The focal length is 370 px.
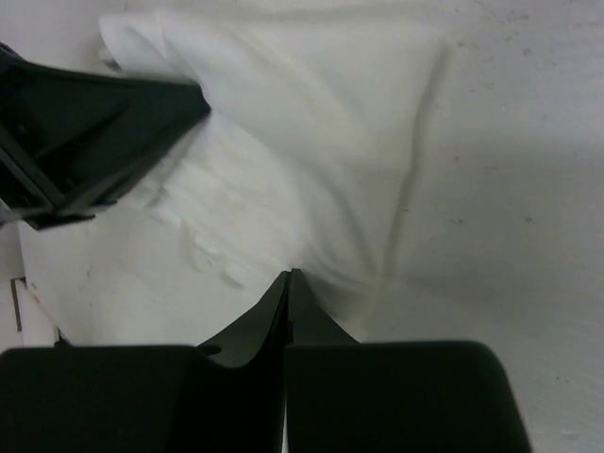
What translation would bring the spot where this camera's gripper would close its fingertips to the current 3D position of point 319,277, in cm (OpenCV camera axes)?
(1.2, 0.2, 1.2)

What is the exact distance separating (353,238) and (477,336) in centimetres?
5.5

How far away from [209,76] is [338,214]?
0.297 ft

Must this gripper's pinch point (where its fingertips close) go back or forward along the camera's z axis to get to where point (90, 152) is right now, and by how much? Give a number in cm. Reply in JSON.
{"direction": "forward", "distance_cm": 1.9}

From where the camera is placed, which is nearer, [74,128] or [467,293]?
[467,293]

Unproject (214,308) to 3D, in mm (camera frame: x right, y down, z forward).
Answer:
(-53, 47, 223)

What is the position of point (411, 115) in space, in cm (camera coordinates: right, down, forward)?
(3.6, -3.8, 12.3)

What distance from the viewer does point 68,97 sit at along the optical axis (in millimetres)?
165

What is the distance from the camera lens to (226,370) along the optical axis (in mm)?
43

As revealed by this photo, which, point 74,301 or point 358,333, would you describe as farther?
point 74,301

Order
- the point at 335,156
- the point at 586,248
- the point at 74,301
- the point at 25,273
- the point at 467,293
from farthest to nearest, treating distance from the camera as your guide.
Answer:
the point at 25,273, the point at 74,301, the point at 335,156, the point at 467,293, the point at 586,248

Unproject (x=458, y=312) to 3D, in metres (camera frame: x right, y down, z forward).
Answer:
(0.052, 0.028, 0.124)

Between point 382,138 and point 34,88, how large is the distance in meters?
0.15

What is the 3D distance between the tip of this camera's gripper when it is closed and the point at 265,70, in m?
0.09

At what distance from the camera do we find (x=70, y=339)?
45.1 centimetres

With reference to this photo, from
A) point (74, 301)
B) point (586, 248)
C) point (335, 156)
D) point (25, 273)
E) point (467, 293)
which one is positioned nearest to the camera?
point (586, 248)

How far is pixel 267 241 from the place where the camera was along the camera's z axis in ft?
0.59

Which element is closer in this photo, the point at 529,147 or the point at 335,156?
the point at 529,147

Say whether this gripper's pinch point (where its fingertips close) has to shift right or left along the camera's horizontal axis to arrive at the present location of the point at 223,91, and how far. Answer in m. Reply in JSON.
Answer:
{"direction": "left", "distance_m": 0.033}

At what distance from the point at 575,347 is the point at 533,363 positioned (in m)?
0.01

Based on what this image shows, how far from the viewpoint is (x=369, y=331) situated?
14.9 centimetres

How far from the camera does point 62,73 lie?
0.16 meters

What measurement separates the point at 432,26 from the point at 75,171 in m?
0.16

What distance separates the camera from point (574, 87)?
0.09 meters

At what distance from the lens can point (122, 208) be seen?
28.9 centimetres

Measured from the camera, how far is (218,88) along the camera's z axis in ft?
0.57

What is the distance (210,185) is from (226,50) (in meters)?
0.07
